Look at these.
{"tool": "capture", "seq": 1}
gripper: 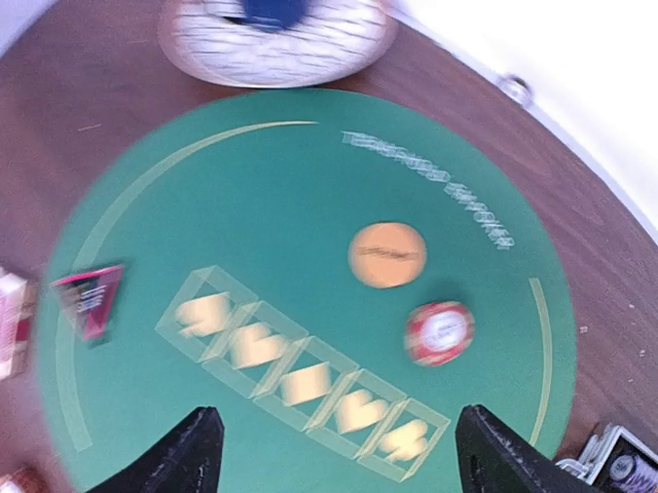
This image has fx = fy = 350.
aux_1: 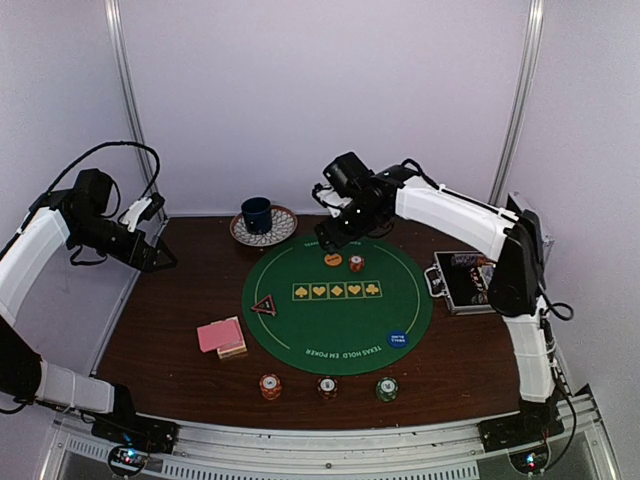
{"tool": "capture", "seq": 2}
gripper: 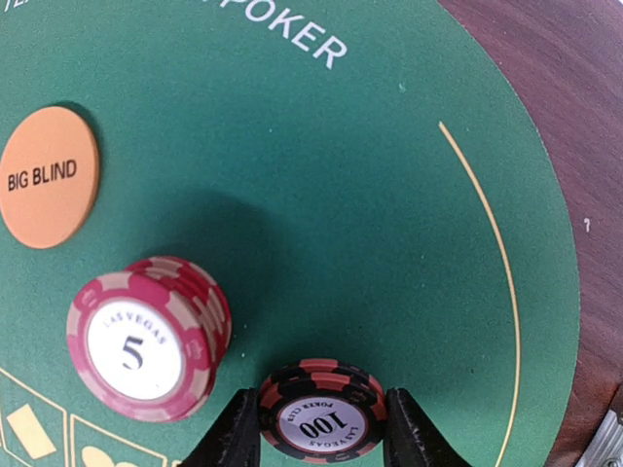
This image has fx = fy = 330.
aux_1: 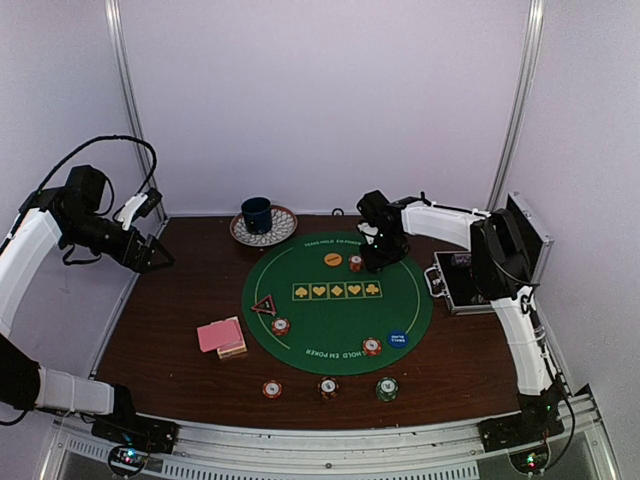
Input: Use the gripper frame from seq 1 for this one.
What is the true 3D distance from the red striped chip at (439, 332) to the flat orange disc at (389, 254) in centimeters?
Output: approx. 7.1 centimeters
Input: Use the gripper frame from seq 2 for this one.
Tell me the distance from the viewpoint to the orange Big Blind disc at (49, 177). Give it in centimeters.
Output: approx. 8.6 centimeters
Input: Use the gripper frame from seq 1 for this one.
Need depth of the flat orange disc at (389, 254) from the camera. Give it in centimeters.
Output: approx. 26.5 centimeters
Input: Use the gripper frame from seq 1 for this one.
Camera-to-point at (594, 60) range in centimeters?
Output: approx. 22.5 centimeters
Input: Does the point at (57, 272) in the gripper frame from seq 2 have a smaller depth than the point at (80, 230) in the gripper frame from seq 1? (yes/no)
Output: yes
